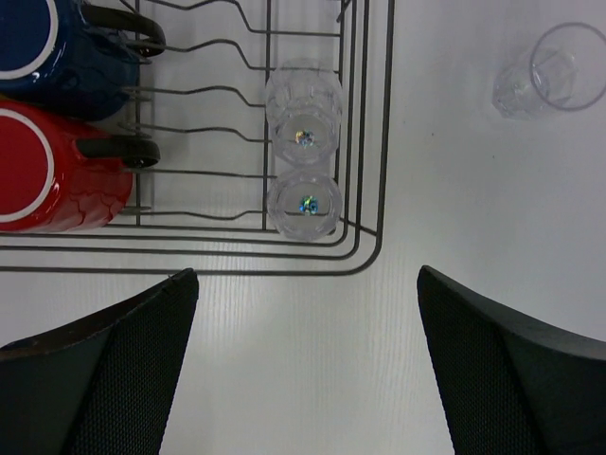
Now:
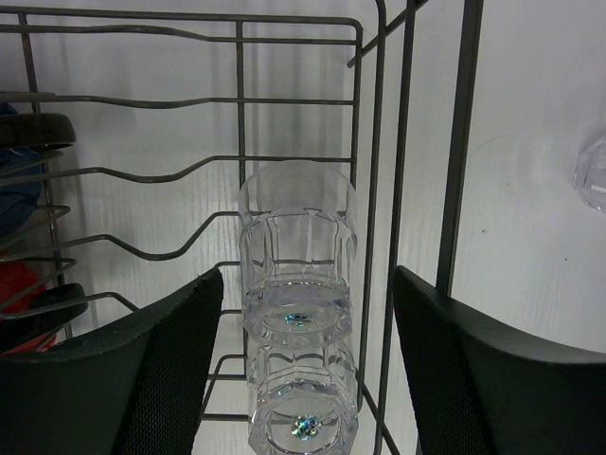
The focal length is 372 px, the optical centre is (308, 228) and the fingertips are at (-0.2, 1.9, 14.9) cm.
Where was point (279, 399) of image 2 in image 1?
[291, 185]
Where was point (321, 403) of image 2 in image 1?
[318, 188]
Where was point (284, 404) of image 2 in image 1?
[294, 187]
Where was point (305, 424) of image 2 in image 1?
[308, 202]
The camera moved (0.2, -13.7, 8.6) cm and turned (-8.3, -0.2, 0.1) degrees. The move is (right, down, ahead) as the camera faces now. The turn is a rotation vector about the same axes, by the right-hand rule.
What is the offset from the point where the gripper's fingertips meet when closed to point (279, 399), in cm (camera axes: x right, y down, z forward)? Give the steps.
Match in image 1: (291, 185)
Lens distortion: small
Corrected for the turn = (291, 185) rotated by (8.3, 0.2, -0.1) degrees = (292, 129)
Shift in y = 129 - 399 = -270 px
Pixels from centre = 129 - 228 = -99 px
Depth = (focal length * move down - pixels from centre * move ahead) / shift = (372 * (-13.7) - (-99) * 8.6) / (-270) = (-5096.4 - (-851.4)) / (-270) = -4245 / (-270) = 15.7 cm
Right of the camera = (x - centre x) * depth / focal length = (279 - 308) * 15.7 / 372 = -1.2 cm
Down from the camera = (y - centre y) * depth / focal length = (399 - 228) * 15.7 / 372 = 7.2 cm
From the fingertips = (right, down, depth) - fingertips = (-1.2, 7.2, 15.7) - (-0.2, 1.9, 14.9) = (-1.0, 5.3, 0.8) cm
Between the fingers? no
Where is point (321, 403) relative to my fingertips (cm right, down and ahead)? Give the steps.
Match in image 1: (318, 188)
Lens distortion: small
Corrected for the turn = (318, 188) rotated by (8.3, 0.2, -0.1) degrees = (319, 132)
Shift in y = 132 - 403 = -271 px
Pixels from centre = 132 - 228 = -96 px
Depth = (focal length * move down - pixels from centre * move ahead) / shift = (372 * (-13.7) - (-96) * 8.6) / (-271) = (-5096.4 - (-825.6)) / (-271) = -4270.8 / (-271) = 15.8 cm
Right of the camera = (x - centre x) * depth / focal length = (321 - 308) * 15.8 / 372 = 0.6 cm
Down from the camera = (y - centre y) * depth / focal length = (403 - 228) * 15.8 / 372 = 7.4 cm
From the fingertips = (right, down, depth) - fingertips = (0.6, 7.4, 15.8) - (-0.2, 1.9, 14.9) = (0.8, 5.5, 0.9) cm
Between the fingers? no
